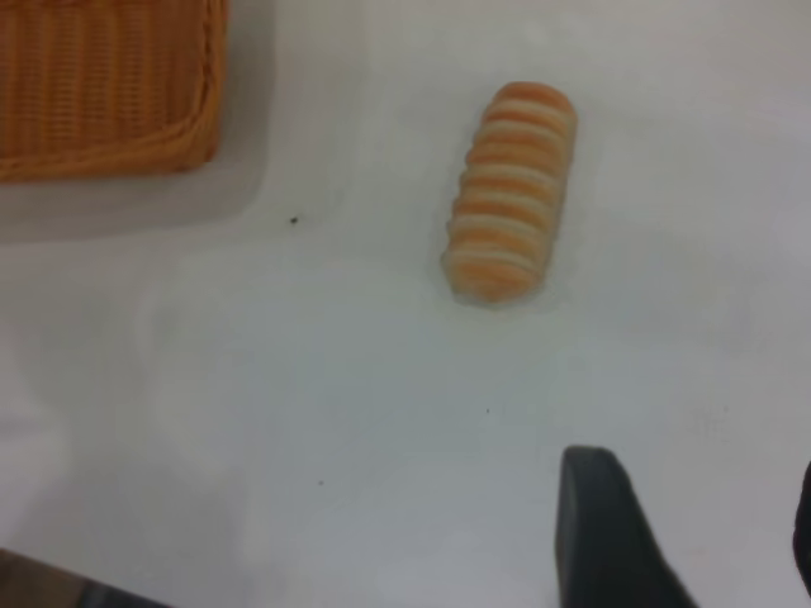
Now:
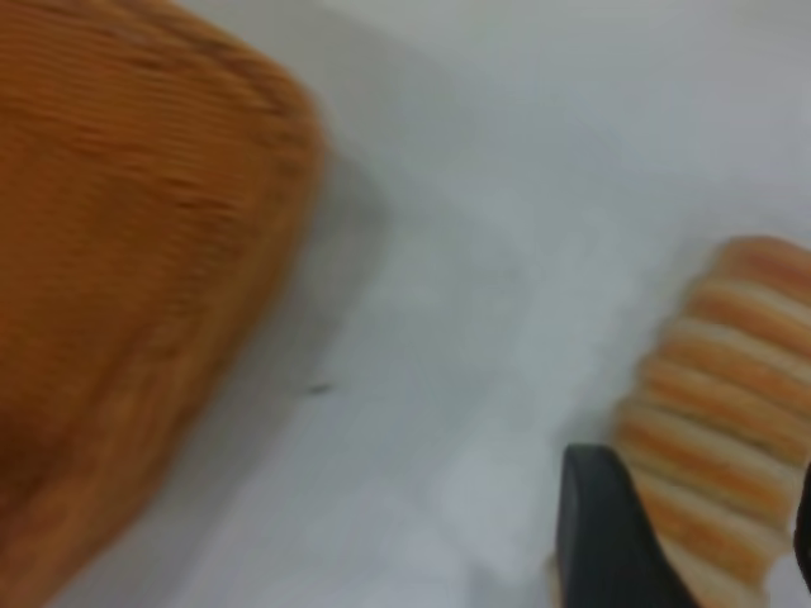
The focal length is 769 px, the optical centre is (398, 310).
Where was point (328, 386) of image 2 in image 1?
[307, 217]
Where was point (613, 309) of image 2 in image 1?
[463, 147]
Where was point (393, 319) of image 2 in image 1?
[339, 176]
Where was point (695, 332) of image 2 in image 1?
[499, 125]
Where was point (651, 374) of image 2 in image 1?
[482, 149]
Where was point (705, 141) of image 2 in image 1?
[496, 59]
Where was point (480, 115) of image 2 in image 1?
[370, 66]
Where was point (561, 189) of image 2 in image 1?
[423, 94]
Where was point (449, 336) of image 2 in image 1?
[374, 178]
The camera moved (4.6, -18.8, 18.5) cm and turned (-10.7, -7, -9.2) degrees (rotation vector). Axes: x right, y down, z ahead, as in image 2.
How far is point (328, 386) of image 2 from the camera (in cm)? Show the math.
In image 1: (307, 217)
Lens distortion: small
With the camera's turn undone = (307, 217) rotated by (10.7, 7, 9.2) degrees = (428, 61)
Disparity in y = 61 − 386 = -325 px
Pixels from centre = 61 − 310 = -249 px
Depth = (focal length × move down − pixels from centre × move ahead) ÷ disparity = (769 × (-18.8) − (-249) × 18.5) ÷ (-325) = (-14457.2 − (-4606.5)) ÷ (-325) = -9850.7 ÷ (-325) = 30.3 cm
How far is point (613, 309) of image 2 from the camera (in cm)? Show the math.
In image 1: (463, 147)
Lens distortion: small
With the camera's turn undone = (463, 147) rotated by (10.7, 7, 9.2) degrees = (605, 6)
Disparity in y = 6 − 309 = -303 px
Pixels from centre = 6 − 310 = -304 px
Depth = (focal length × move down − pixels from centre × move ahead) ÷ disparity = (769 × (-18.8) − (-304) × 18.5) ÷ (-303) = (-14457.2 − (-5624)) ÷ (-303) = -8833.2 ÷ (-303) = 29.2 cm
